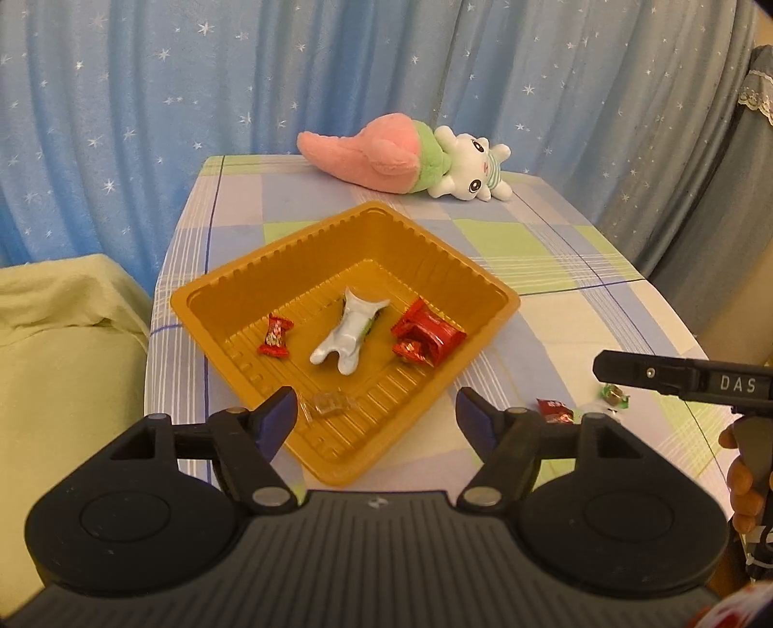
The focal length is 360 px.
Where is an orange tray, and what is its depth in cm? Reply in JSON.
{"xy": [368, 249], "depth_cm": 44.2}
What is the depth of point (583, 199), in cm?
99.9
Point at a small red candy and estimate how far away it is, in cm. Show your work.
Pixel: (272, 347)
Opposite edges: (272, 356), (284, 318)
Size in the image = sqrt((284 - 272)^2 + (356 - 318)^2) = 40 px
Physical size ≈ 3.7 cm
Depth = focal length * physical size / size in the image = 360 * 3.7 / 40 = 33.3 cm
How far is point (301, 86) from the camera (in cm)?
62.0
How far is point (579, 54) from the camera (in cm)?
62.7
